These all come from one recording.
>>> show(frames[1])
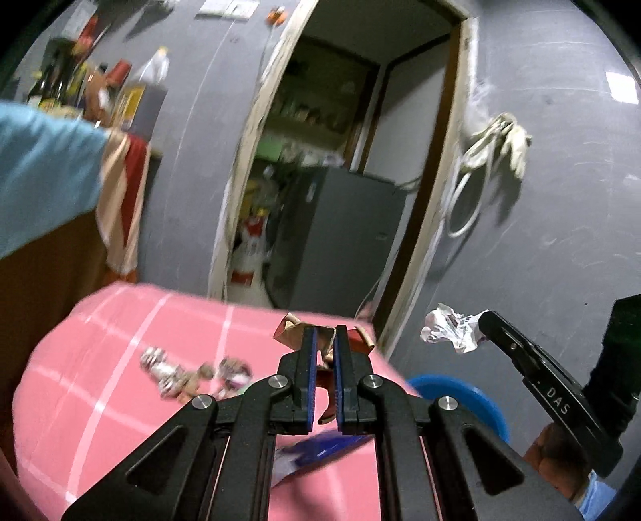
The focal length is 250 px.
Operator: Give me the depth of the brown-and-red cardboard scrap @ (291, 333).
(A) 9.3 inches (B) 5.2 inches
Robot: B
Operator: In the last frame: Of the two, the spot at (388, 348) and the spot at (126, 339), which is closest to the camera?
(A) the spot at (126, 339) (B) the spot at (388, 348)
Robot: A
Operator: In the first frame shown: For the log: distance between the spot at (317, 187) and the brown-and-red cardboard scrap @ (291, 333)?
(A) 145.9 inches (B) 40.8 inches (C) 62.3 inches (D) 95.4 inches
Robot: B
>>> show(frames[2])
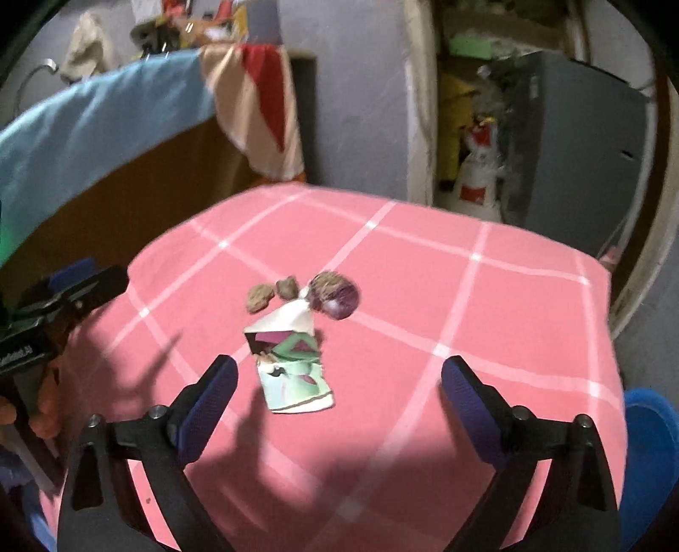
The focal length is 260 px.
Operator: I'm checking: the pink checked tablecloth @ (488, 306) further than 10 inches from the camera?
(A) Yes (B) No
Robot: B
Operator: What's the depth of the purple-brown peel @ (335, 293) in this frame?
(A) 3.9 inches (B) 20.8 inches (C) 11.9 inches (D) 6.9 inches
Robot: D
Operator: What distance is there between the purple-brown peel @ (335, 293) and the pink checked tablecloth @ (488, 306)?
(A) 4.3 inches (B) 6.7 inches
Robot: A
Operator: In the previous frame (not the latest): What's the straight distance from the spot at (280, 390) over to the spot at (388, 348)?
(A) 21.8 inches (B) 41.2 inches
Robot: B
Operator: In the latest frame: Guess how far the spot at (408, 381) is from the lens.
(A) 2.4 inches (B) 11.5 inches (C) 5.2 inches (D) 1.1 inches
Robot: C
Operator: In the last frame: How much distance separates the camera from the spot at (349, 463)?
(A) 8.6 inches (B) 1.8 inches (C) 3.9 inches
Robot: C
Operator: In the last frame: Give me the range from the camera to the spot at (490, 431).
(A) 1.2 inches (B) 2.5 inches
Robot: B
